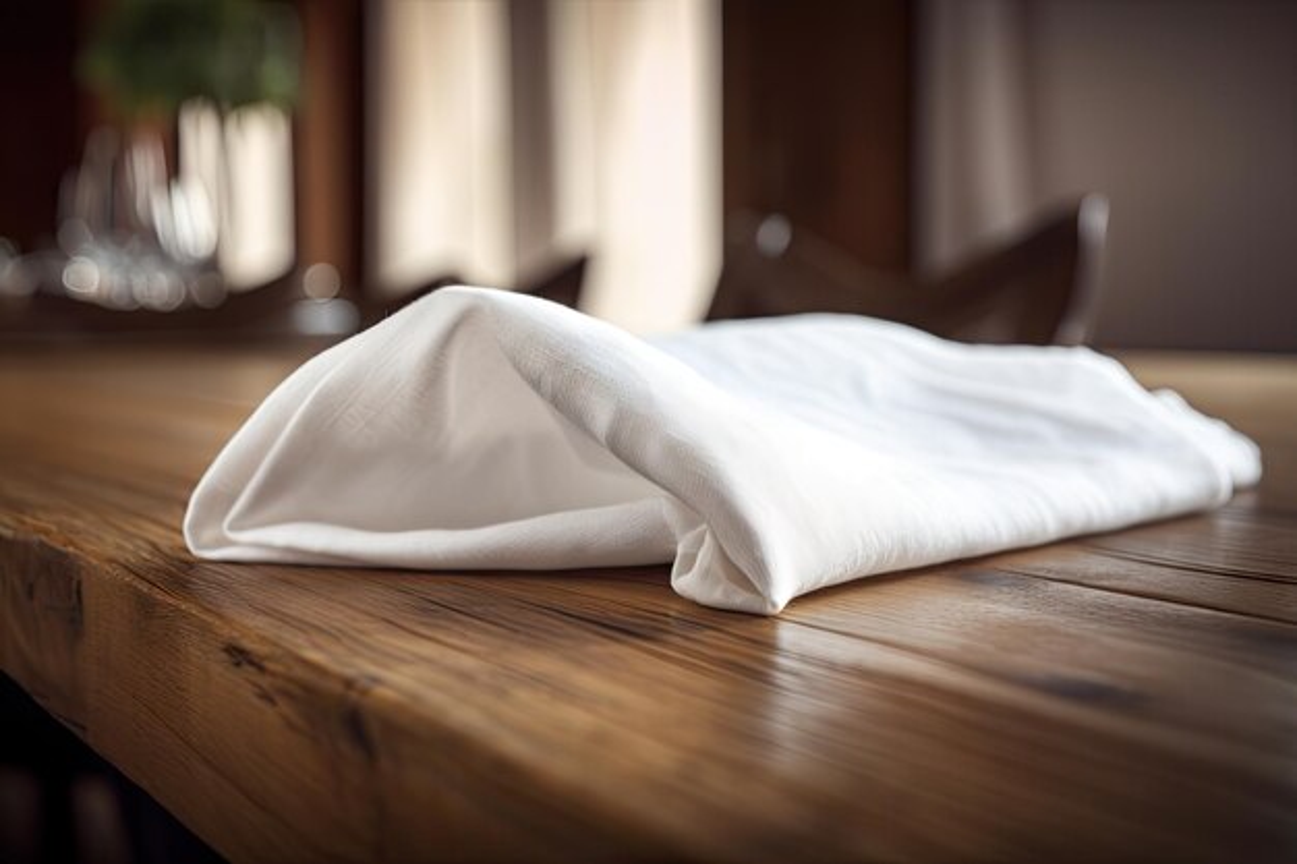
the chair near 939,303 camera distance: 265cm
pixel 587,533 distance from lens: 158cm
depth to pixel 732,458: 153cm
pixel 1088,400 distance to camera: 175cm
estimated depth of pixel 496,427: 162cm
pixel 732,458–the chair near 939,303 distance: 117cm
